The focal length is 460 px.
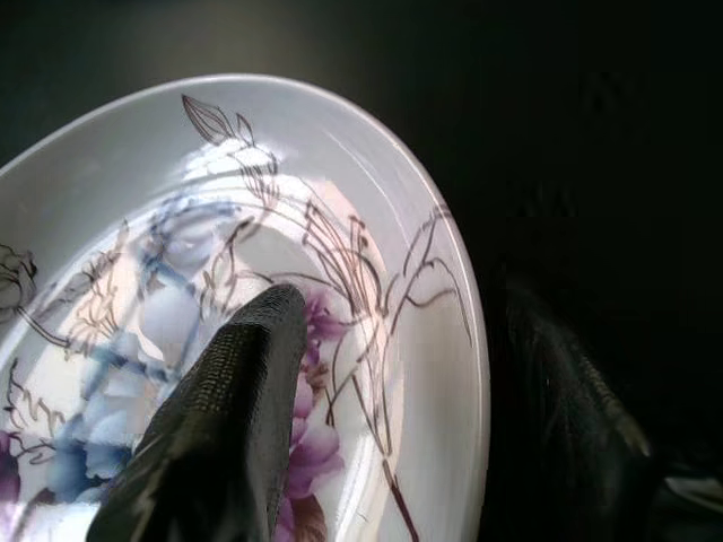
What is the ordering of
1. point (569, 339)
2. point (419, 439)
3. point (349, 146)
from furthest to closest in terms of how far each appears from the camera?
point (349, 146)
point (419, 439)
point (569, 339)

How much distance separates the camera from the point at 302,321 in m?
0.11

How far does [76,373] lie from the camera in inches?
5.99

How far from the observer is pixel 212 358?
0.07m

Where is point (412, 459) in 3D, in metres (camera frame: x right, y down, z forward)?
(0.011, 0.043, 0.100)

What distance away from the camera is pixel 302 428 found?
0.12 m

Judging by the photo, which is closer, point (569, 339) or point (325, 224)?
point (569, 339)

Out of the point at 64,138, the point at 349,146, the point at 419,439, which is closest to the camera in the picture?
the point at 419,439

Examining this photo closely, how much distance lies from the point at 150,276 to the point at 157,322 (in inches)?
0.73

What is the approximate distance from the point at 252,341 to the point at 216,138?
4.35 inches

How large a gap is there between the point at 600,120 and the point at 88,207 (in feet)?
0.59

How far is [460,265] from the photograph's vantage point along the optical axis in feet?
0.31

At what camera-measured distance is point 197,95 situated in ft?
0.51

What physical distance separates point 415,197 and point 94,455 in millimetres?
118

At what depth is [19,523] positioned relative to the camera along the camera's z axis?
0.13m

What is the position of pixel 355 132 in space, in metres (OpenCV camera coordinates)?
(-0.002, -0.037, 0.127)

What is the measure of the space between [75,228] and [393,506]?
156 millimetres

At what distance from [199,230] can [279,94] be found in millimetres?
57

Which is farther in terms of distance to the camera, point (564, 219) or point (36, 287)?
point (36, 287)

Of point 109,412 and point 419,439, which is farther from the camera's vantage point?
point 109,412

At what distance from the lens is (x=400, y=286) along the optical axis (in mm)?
118

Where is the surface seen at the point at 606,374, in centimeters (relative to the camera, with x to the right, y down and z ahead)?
(3.6, 1.6, 6.7)

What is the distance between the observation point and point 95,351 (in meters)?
0.15
